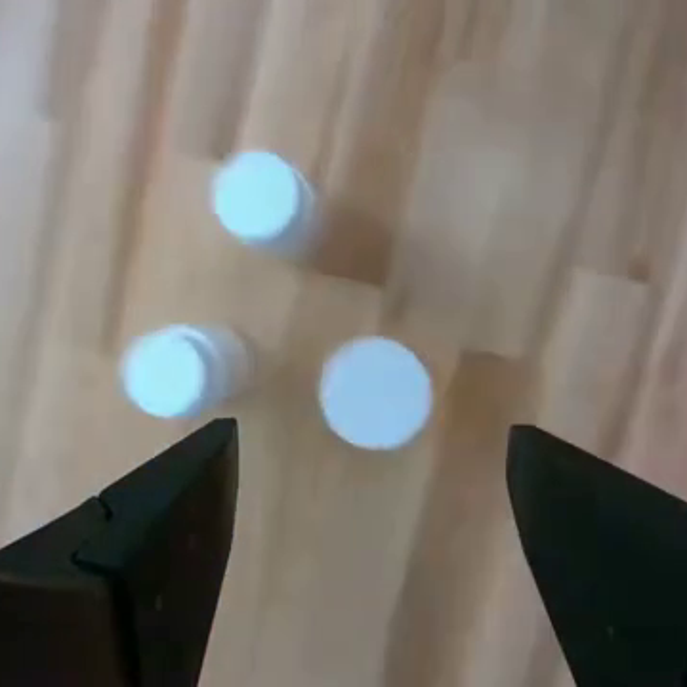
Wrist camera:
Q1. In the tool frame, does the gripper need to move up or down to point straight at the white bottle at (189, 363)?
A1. Down.

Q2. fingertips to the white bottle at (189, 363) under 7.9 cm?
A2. No.

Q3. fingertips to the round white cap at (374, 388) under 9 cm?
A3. No.

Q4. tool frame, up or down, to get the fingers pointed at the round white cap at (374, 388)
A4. Down.

